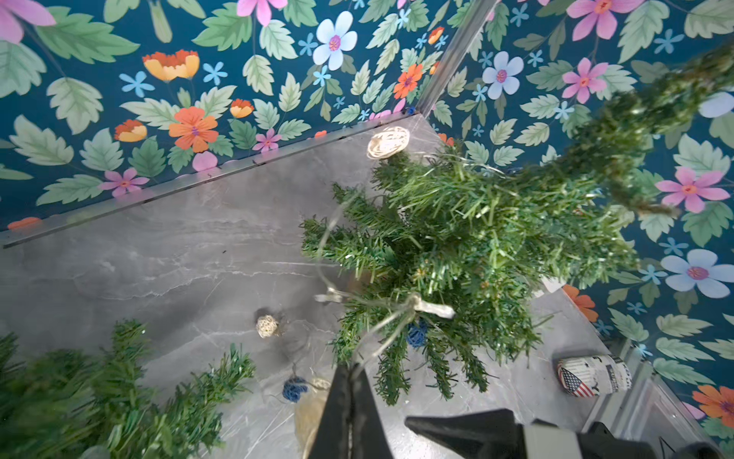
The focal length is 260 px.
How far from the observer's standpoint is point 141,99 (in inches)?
13.48

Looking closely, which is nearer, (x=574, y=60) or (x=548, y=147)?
(x=574, y=60)

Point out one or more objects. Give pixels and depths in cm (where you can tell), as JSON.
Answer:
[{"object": "blue ball", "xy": [416, 333]}, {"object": "string light", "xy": [434, 309]}, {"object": "cream ball", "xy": [389, 142], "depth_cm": 21.0}]

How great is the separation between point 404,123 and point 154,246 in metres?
0.59

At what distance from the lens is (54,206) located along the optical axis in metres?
0.38

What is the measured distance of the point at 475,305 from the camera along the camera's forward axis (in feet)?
0.75

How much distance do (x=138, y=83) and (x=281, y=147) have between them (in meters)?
0.25

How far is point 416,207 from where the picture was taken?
198 mm

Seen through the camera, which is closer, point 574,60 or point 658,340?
point 574,60

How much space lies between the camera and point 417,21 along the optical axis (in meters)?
0.51

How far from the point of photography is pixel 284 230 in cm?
46.9

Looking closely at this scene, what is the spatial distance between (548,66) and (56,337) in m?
0.91

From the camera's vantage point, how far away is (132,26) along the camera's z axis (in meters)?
0.28

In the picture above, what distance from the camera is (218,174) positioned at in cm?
48.0

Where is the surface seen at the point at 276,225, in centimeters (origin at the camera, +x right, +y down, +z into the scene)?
(-14.2, -0.9, 46.9)

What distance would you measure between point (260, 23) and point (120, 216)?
34.5 cm

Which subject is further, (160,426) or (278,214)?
(278,214)

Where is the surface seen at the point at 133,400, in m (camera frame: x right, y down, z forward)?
(-0.171, 0.123, 0.198)
